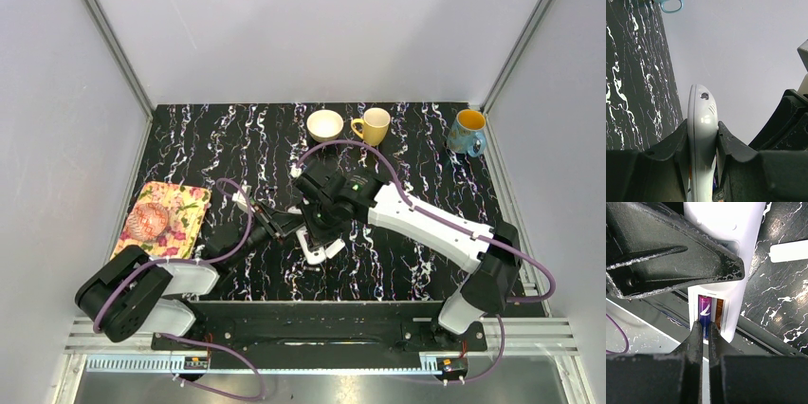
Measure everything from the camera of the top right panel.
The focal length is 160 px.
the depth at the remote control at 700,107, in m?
Roughly 0.11 m from the viewpoint.
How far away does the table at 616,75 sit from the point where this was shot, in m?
It's roughly 0.31 m from the lens.
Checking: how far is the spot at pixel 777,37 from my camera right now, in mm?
703 mm or so.
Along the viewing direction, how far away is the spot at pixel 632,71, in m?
It's about 0.37 m away.
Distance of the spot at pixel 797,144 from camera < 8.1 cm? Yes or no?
no
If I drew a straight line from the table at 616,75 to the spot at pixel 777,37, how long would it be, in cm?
Around 65 cm, point to point.
